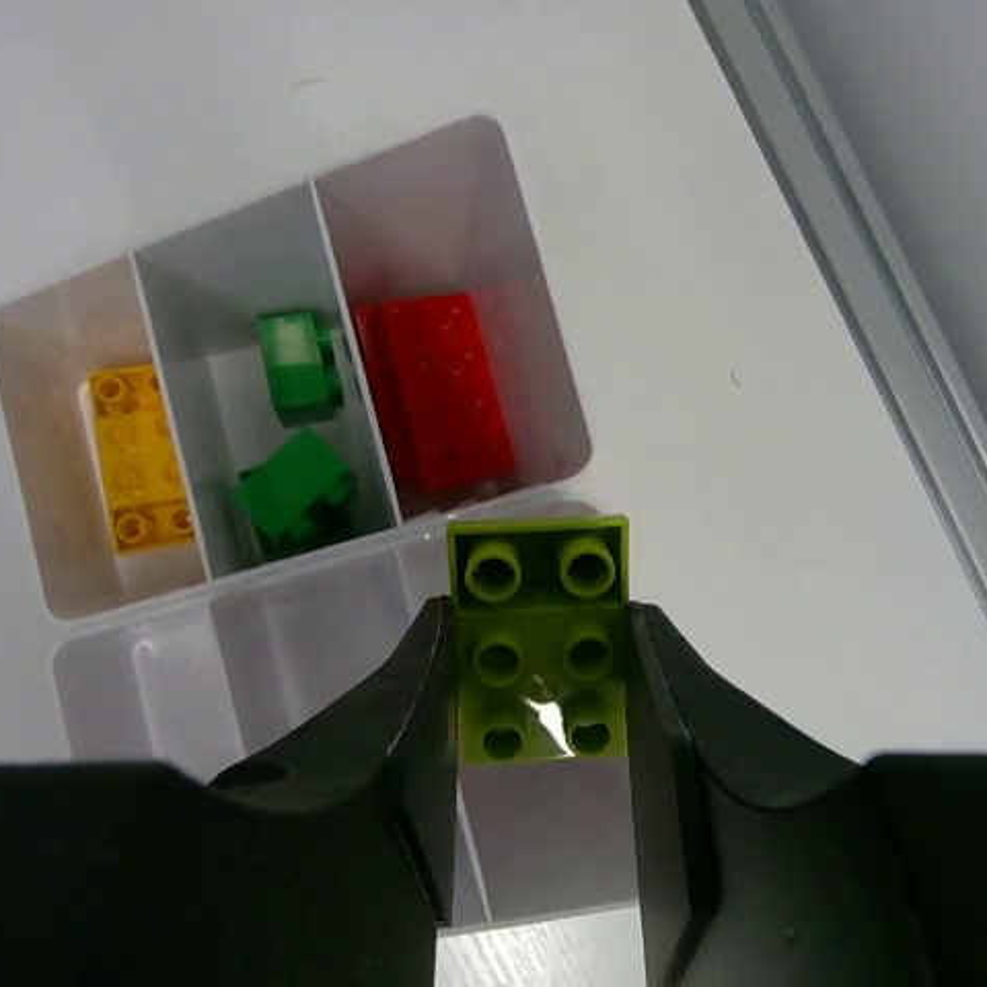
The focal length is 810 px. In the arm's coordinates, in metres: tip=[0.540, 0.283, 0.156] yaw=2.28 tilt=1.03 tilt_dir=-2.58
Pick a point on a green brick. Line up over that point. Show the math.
Green brick: at (539, 587)
Going straight down, the gripper lands at: (546, 620)
Offset right in the image ≈ -0.004 m
Offset up in the image ≈ 0.006 m
Image right, in the arm's axes = (cos(yaw), sin(yaw)) = (cos(2.28), sin(2.28)) = (-0.651, 0.759)
Image up, in the arm's axes = (-sin(yaw), cos(yaw)) = (-0.759, -0.651)
Move = offset right * image right + offset up * image up = -0.004 * (-0.651, 0.759) + 0.006 * (-0.759, -0.651) = (-0.002, -0.007) m
New position = tip + move = (0.540, 0.283) + (-0.002, -0.007) = (0.538, 0.276) m
Length of the move = sqrt((-0.002)^2 + (-0.007)^2) = 0.007 m
Lined up to begin with (within 0.02 m)? 0.007 < 0.02, so yes
